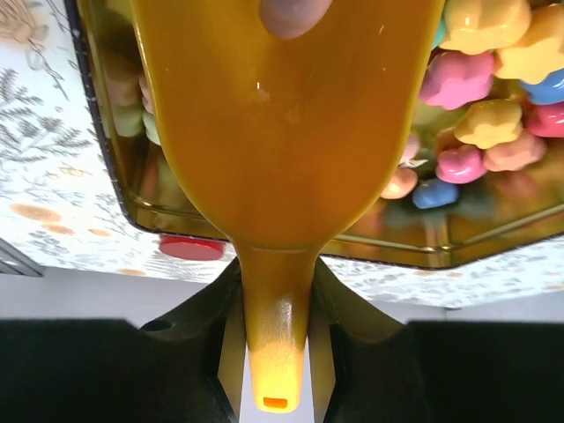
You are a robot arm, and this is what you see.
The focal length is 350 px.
<question>Distance, point (x=374, y=86) to point (x=253, y=43) in meters? Leave out the unit.</question>
<answer>0.029</answer>
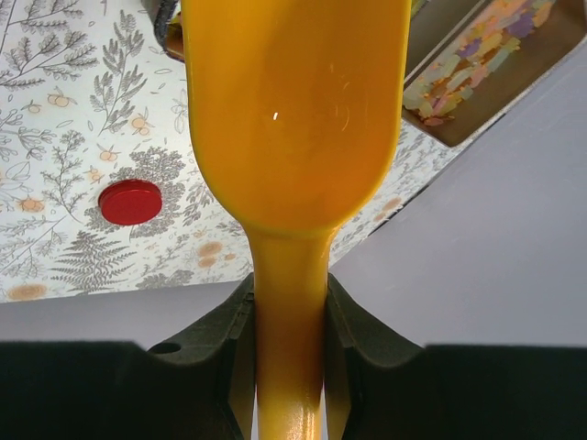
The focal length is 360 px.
<question>Distance, point (x=284, y=133) to point (x=556, y=99) in meters? Leave out the unit.</question>
<answer>0.645</answer>
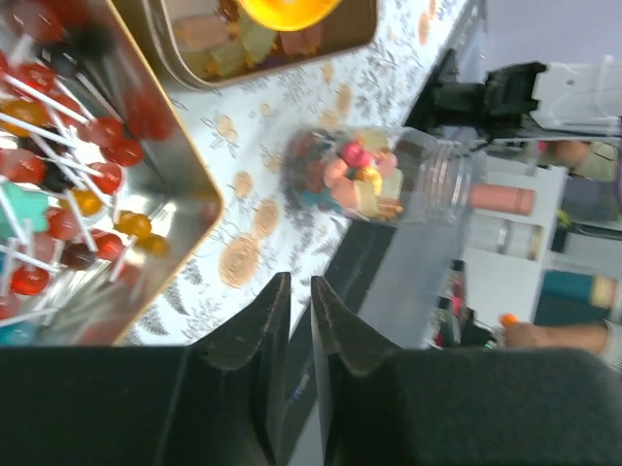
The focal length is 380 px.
<question>Distance, point (x=270, y=61) to point (x=114, y=111) in meters? Leave out the unit.</question>
<answer>0.116</answer>
